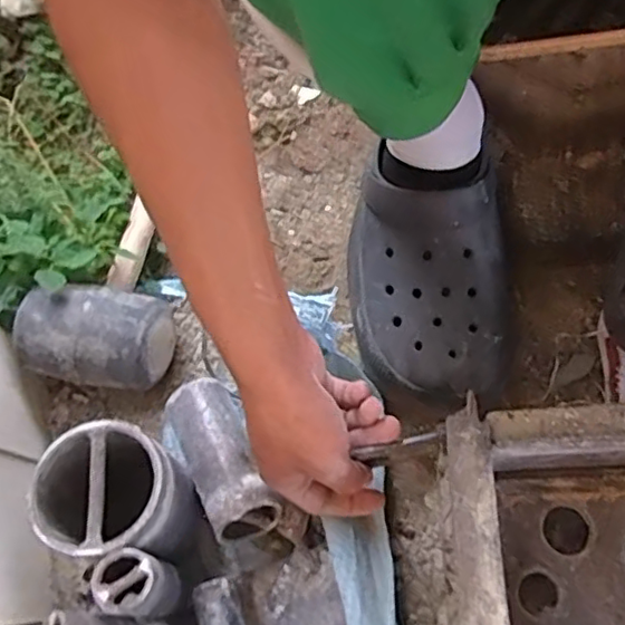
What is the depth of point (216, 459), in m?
0.427
